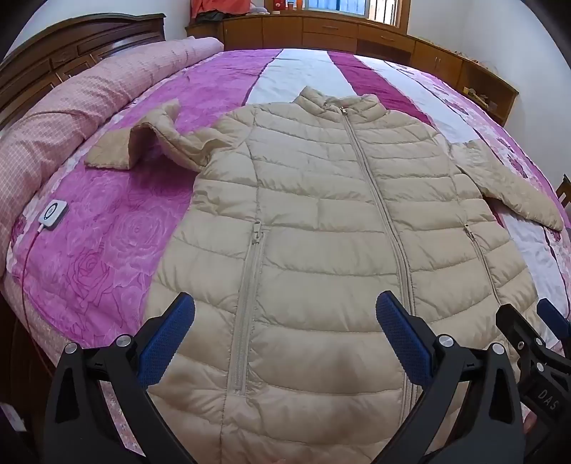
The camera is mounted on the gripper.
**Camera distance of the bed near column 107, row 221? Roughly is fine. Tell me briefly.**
It's roughly 23 cm from the lens.

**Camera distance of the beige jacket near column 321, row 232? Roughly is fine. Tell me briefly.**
It's roughly 20 cm from the lens.

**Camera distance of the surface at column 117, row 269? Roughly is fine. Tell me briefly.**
It's roughly 18 cm from the lens.

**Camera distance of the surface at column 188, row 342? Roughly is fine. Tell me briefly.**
It's roughly 14 cm from the lens.

